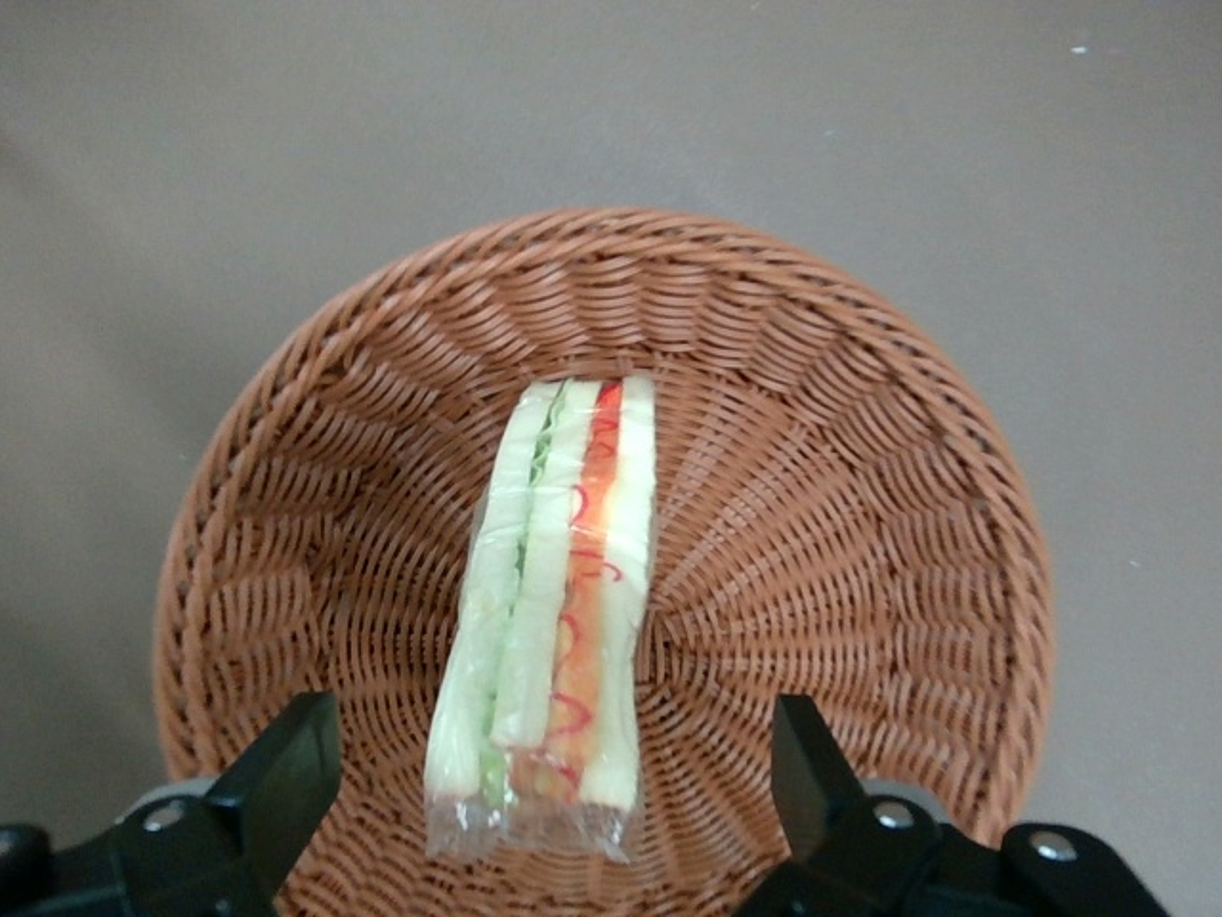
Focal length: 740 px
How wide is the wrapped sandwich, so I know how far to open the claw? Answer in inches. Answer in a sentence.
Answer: The span of the wrapped sandwich from edge to edge is 1.9 in.
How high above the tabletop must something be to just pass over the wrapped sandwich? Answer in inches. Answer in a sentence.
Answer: The top of the wrapped sandwich is 5.1 in above the tabletop.
